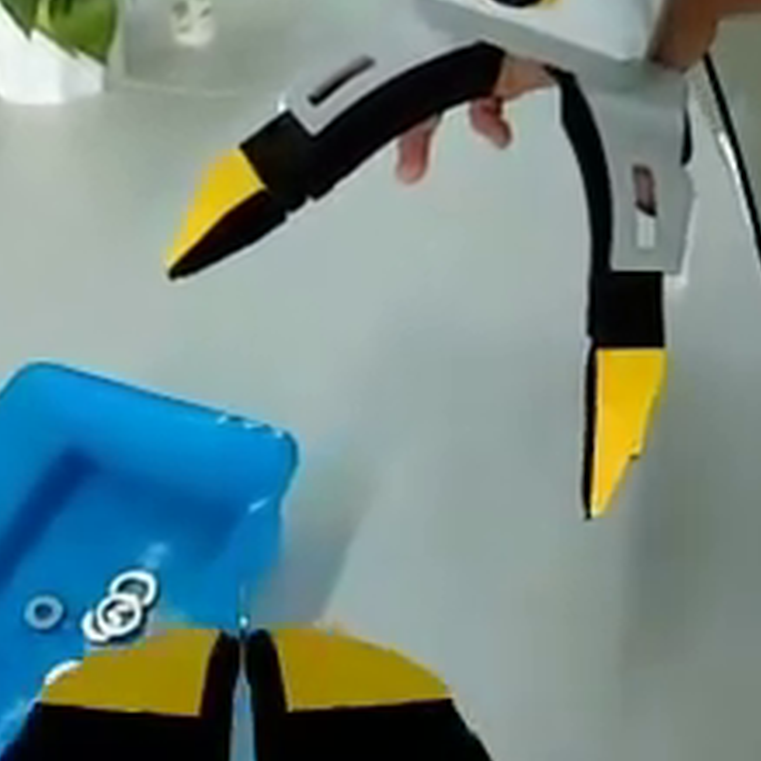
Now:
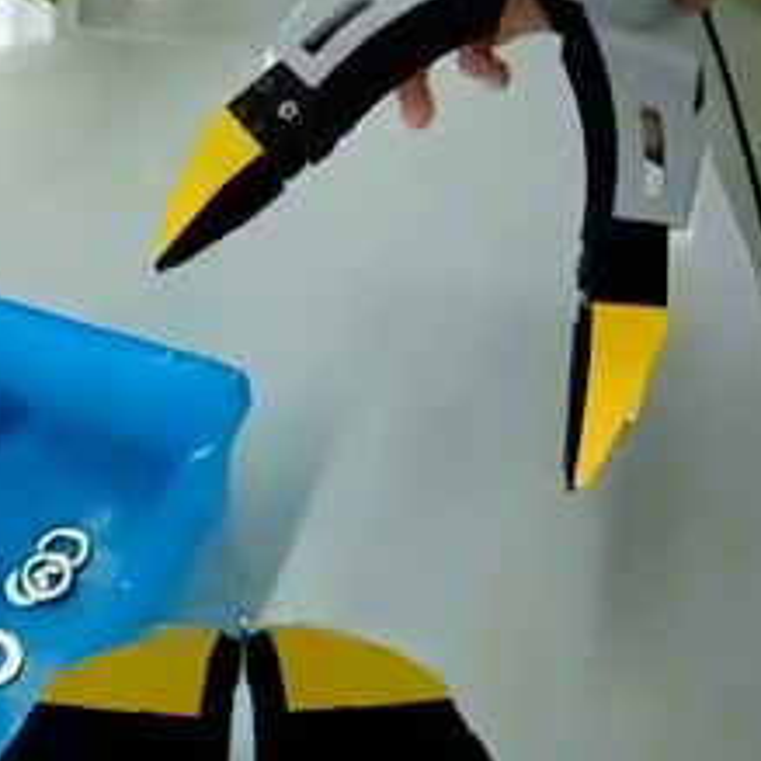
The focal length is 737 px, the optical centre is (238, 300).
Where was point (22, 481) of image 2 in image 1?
[95, 531]
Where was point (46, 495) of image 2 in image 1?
[118, 543]
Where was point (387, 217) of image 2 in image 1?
[423, 269]
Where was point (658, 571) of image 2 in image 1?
[668, 600]
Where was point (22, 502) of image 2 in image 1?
[96, 550]
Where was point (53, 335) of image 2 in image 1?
[121, 401]
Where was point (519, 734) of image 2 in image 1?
[536, 748]
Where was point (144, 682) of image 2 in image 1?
on the gripper
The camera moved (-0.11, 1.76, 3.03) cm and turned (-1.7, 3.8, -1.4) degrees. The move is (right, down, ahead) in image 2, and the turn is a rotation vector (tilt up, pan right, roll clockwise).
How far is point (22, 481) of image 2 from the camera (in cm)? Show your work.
Match in image 1: (95, 531)
Lens distortion: too large to triangulate
Depth by eye ~ 25.9 cm
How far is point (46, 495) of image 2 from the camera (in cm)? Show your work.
Match in image 1: (118, 543)
Lens distortion: too large to triangulate
Depth by eye ~ 25.4 cm
